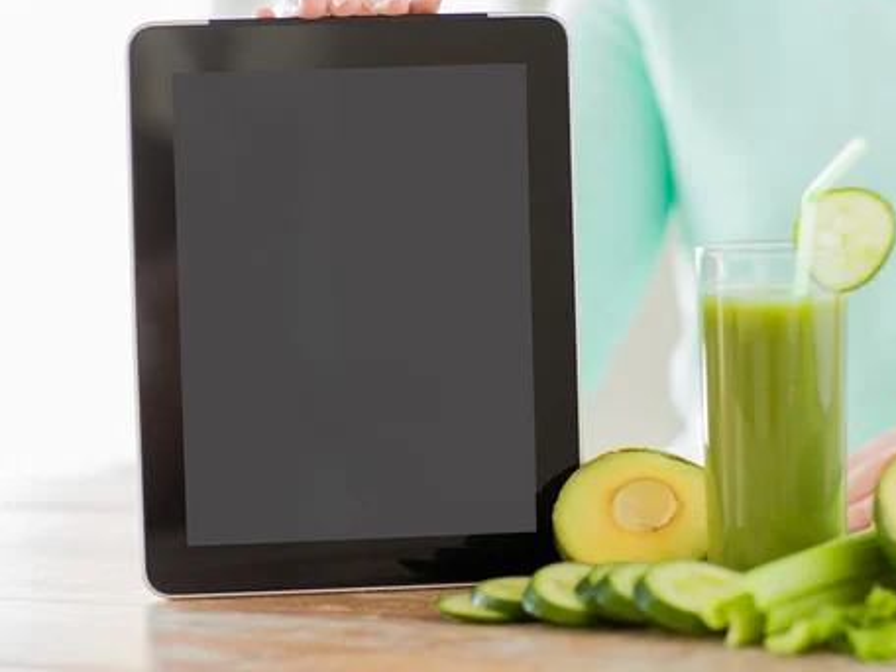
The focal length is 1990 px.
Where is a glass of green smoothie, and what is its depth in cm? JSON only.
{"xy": [771, 403], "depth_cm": 83.1}
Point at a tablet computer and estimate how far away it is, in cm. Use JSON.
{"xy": [350, 299], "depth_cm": 86.7}
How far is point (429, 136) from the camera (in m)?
0.867
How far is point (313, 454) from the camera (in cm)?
86.3
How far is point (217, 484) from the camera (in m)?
0.860
